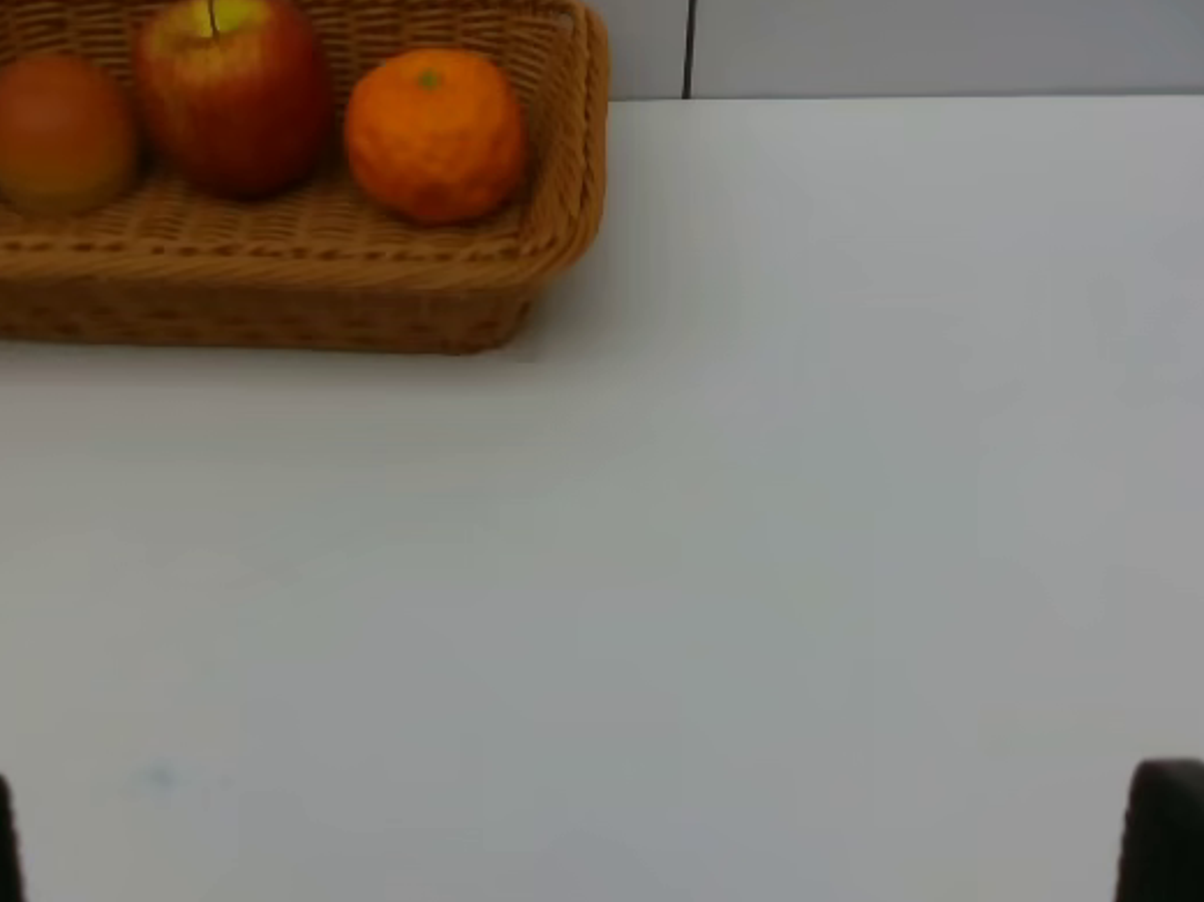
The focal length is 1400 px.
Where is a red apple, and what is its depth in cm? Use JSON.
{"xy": [227, 63], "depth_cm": 56.7}
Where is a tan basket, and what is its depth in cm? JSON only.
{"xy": [310, 267], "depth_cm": 50.2}
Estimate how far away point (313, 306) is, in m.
0.532
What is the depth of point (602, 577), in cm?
48.9
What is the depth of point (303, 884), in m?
0.413
